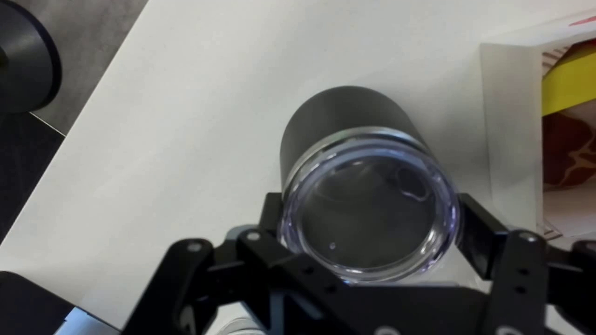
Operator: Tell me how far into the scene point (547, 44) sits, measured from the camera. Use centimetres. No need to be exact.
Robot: ~18 centimetres
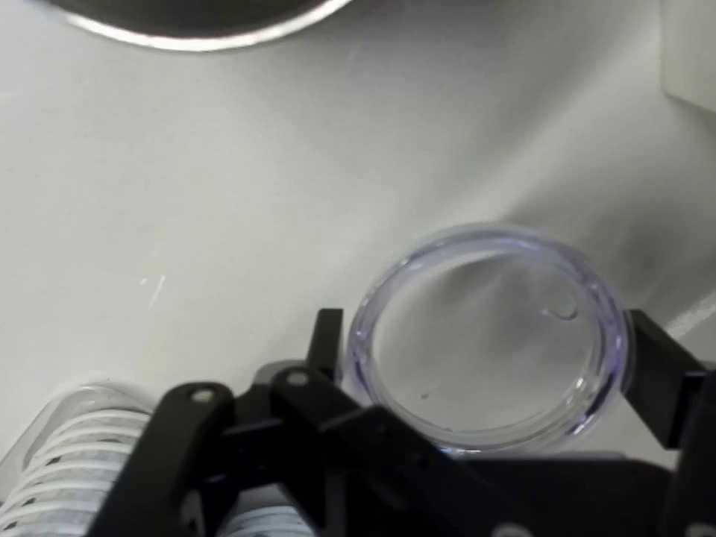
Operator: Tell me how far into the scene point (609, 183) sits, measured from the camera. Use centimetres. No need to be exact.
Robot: ~20 centimetres
